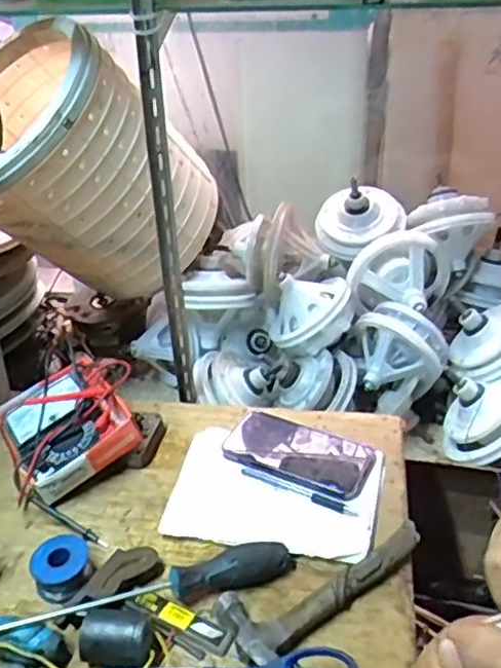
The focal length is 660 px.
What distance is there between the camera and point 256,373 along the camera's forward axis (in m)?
0.981

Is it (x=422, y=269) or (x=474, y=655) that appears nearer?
(x=474, y=655)

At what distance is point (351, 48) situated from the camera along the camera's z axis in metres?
1.144

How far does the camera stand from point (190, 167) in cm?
97.4

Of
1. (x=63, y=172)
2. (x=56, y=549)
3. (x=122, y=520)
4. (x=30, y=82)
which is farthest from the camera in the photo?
(x=30, y=82)

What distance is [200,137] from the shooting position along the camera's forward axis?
1135 mm

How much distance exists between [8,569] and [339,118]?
97.8 cm

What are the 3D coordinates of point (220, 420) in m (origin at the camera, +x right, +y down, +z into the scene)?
(-0.038, 0.108, 0.838)

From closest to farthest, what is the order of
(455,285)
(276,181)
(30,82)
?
(30,82), (455,285), (276,181)

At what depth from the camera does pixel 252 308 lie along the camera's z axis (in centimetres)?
109.2

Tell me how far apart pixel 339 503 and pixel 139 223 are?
46.7cm

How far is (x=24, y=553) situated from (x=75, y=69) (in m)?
0.556

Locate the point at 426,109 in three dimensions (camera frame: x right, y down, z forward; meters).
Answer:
(0.336, -0.429, 1.233)

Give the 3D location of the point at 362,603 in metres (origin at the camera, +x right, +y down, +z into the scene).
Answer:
(0.103, 0.245, 0.619)

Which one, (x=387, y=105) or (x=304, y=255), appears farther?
(x=387, y=105)

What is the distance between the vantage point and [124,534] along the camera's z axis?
27.51 inches

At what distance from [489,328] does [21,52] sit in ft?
2.603

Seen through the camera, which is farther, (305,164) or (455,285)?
(305,164)

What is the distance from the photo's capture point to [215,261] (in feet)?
3.502

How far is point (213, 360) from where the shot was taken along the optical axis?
101.0cm

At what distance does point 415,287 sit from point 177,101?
50.3cm

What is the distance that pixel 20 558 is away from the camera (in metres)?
0.680

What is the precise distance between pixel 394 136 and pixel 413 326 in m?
0.488
